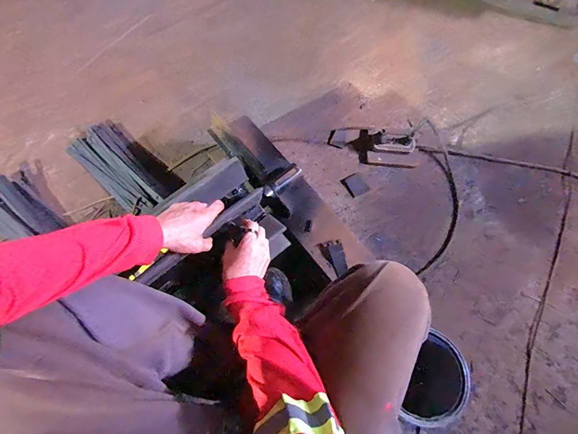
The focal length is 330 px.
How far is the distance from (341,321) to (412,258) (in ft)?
1.748

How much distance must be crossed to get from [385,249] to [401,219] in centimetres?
11.7

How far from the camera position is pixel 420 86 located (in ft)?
3.575

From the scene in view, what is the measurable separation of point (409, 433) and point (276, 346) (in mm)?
531

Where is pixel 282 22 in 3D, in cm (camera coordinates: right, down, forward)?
(-2.4, -71.7, 121.1)

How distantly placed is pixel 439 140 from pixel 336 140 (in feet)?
1.038

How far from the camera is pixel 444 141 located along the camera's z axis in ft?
3.332

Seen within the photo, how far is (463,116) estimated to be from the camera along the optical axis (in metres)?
1.047

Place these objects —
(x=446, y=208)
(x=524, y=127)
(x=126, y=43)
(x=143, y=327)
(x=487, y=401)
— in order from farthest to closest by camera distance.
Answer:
(x=126, y=43) → (x=524, y=127) → (x=446, y=208) → (x=487, y=401) → (x=143, y=327)

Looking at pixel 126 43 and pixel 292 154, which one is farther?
pixel 126 43

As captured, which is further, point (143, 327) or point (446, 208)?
point (446, 208)

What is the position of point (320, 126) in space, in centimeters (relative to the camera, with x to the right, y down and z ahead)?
(10.0, -28.5, 104.0)

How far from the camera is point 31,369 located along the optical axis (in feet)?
1.183

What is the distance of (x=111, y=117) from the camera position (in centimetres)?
102.7

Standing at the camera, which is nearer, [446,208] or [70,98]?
[446,208]

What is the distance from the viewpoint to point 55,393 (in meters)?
0.371

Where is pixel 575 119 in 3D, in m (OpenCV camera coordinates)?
(0.922, -0.313, 1.058)

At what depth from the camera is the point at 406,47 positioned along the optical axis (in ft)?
3.760

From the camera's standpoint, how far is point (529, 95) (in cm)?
107.6

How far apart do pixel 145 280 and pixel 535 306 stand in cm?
94.7

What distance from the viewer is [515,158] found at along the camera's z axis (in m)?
1.002

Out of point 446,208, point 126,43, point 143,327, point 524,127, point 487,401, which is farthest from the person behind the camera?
point 126,43

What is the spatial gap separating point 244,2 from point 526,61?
1026 millimetres
